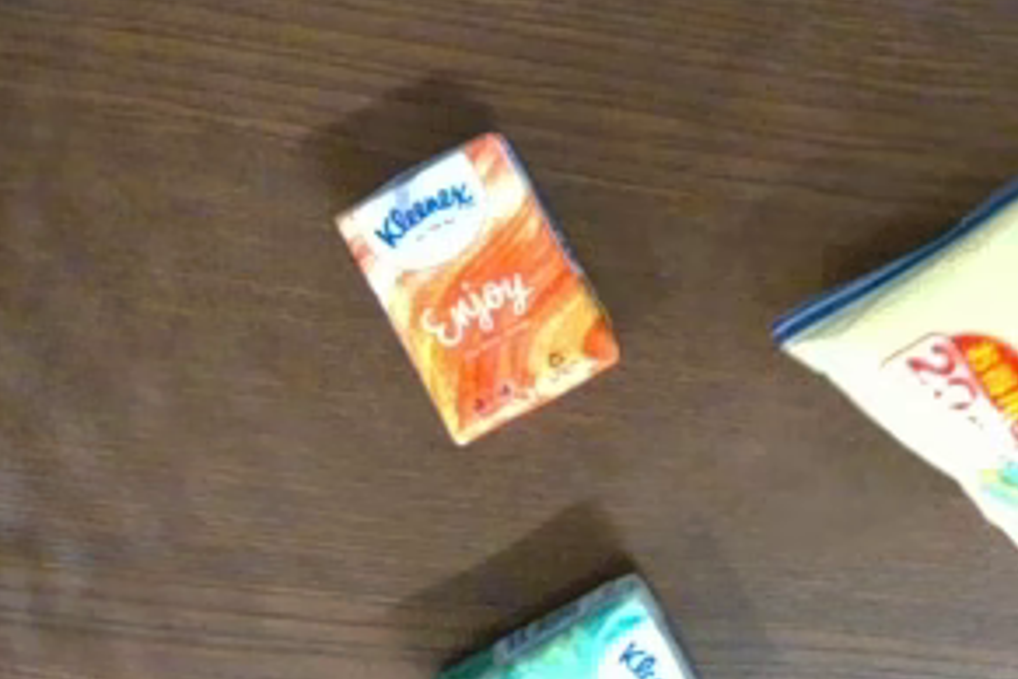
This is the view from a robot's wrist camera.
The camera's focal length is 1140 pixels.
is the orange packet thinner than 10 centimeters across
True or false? True.
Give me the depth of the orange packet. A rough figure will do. 32 centimeters.
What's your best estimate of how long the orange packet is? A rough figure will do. 7 centimeters.
